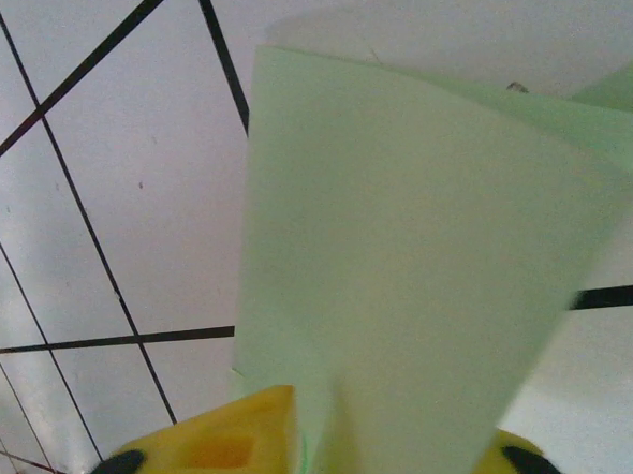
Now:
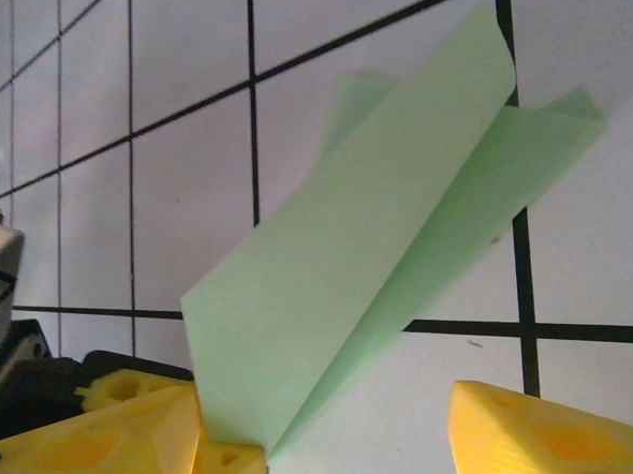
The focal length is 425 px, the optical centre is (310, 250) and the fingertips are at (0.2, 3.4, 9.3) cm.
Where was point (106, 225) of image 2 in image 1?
[60, 238]
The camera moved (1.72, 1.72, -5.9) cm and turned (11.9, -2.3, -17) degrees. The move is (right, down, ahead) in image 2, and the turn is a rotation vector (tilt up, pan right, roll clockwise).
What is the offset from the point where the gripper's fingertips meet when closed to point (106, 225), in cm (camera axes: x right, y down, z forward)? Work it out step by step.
In image 1: (60, 238)
Lens distortion: small
Without the rotation = (60, 238) rotated by (-11.9, 2.3, 17) degrees = (84, 256)
Shift in y = 256 - 225 = 31 px
Pixels from centre = 256 - 250 = 6 px
Depth = (focal length · move down - pixels from centre · move ahead) / shift = (425 · 1.72 - 6 · (-5.9)) / 31 = (731 - (-35.4)) / 31 = 766.4 / 31 = 24.7 cm
Right of the camera = (x - centre x) · depth / focal length = (106 - 310) · 24.7 / 425 = -11.9 cm
Down from the camera = (y - centre y) · depth / focal length = (225 - 250) · 24.7 / 425 = -1.5 cm
Offset = (right, down, depth) - fingertips = (-11.9, -1.5, 24.7) - (0.2, 3.4, 9.3) = (-12.1, -4.9, 15.4) cm
Between the fingers? no
